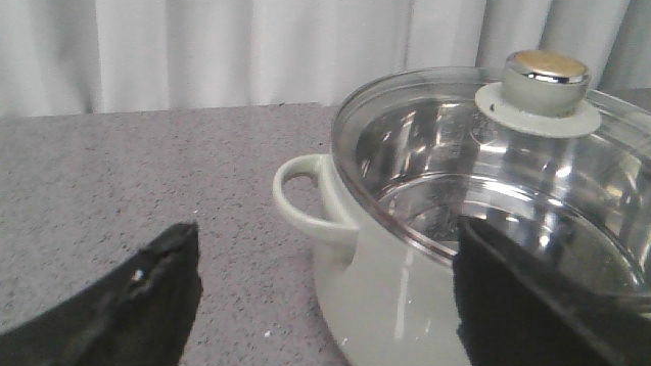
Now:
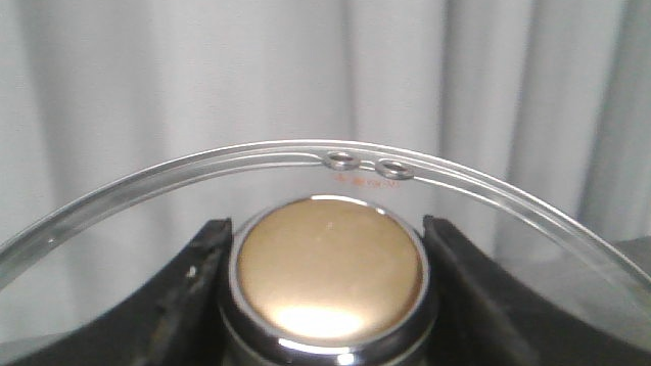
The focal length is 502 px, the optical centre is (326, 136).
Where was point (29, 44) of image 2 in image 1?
out of view
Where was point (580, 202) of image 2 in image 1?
[613, 48]
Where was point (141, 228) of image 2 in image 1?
[228, 32]
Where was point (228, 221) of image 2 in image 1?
on the gripper
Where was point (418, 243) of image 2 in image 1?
moved
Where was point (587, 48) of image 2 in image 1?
out of view
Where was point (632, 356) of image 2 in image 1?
on the gripper
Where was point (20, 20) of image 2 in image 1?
out of view
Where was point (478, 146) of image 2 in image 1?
out of view
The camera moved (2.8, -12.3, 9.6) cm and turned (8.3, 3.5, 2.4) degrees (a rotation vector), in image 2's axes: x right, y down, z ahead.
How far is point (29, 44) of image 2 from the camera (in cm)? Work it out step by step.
In image 1: out of view, so can't triangulate
Depth ≈ 39.9 cm
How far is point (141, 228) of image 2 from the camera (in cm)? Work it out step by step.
In image 1: (228, 32)
Lens distortion: small
With the camera's turn undone = (228, 32) rotated by (-8.3, -3.5, -2.4) degrees = (195, 110)
Parallax in y = 110 - 228 = -118 px
Pixels from centre = 110 - 136 = -26 px
Depth = (focal length * move down - pixels from centre * move ahead) / parallax = (502 * (-12.3) - (-26) * 9.6) / (-118) = (-6174.6 - (-249.6)) / (-118) = -5925 / (-118) = 50.2 cm
